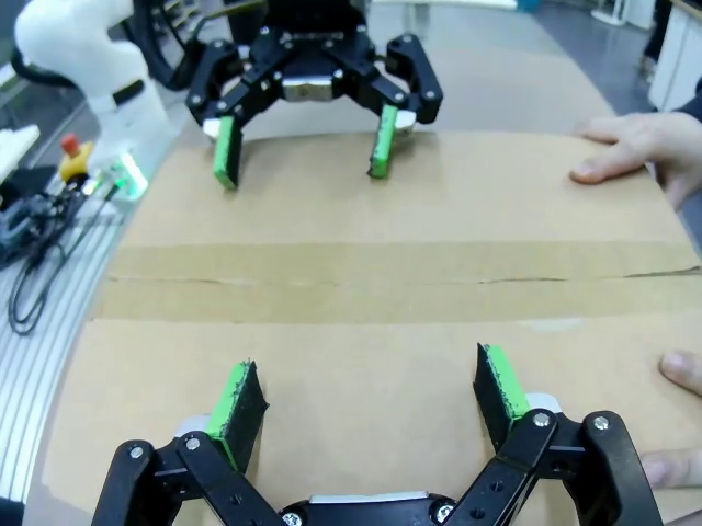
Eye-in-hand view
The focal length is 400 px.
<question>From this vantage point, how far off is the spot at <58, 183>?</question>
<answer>0.685 metres</answer>
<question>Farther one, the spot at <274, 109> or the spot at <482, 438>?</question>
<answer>the spot at <274, 109></answer>
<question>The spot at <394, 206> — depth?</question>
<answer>0.208 metres</answer>
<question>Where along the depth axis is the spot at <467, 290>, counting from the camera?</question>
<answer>0.171 metres</answer>
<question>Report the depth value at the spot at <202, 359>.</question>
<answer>0.159 metres</answer>
